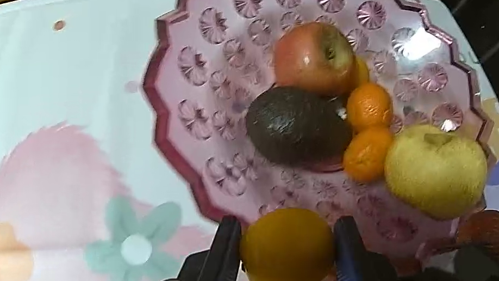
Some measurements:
If columns are counted from the image's left edge, is the yellow pear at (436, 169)'s column number minus the avocado's positive or negative? Positive
Could the gripper sweep through the whole left half of the photo and hit the yellow pear? No
If the camera rolled a full turn around its lens axis, which side of the image would the small orange at (364, 157) be on, left or right? Right
